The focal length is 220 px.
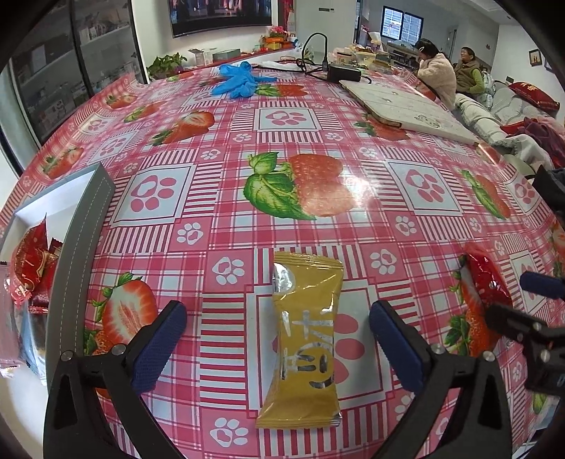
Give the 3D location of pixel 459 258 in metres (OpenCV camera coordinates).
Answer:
(0.143, 0.014, 0.125)

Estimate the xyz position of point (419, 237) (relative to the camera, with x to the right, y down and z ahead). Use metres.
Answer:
(0.105, -0.003, 0.136)

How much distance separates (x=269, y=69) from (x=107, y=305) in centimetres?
53.9

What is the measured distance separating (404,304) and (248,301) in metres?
0.092

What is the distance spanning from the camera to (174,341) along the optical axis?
8.8 cm

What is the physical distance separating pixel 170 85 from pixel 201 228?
0.489 m

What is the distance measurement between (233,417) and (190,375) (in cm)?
3.1

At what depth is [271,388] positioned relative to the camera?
0.083 metres

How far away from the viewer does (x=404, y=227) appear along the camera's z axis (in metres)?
0.140

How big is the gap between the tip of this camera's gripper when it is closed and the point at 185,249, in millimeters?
66

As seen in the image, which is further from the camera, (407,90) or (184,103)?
(407,90)

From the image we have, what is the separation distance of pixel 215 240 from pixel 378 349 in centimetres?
11.7

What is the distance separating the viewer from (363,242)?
13.4cm

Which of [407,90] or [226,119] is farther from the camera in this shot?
[407,90]

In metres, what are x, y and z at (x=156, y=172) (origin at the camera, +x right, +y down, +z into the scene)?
(-0.115, -0.066, 0.177)

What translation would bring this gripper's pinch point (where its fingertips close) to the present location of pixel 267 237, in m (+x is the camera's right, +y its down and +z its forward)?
(-0.006, -0.037, 0.006)

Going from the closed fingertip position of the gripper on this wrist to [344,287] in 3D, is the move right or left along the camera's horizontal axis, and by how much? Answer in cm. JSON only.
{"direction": "right", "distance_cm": 3.9}

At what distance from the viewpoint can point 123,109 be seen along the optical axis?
0.327 metres

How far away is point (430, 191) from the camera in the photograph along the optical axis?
163 mm

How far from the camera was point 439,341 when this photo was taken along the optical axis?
0.311ft

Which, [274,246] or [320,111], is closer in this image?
[274,246]

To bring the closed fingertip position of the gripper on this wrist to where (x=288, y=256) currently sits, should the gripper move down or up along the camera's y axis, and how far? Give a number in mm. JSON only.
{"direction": "up", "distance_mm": 26}

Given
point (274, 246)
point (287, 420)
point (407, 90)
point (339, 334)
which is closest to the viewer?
point (287, 420)

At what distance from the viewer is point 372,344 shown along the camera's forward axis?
0.099 metres

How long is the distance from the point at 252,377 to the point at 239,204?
11.3 cm

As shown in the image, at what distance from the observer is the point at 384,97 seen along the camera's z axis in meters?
0.280

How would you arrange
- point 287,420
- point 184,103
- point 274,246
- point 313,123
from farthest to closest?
point 184,103
point 313,123
point 274,246
point 287,420
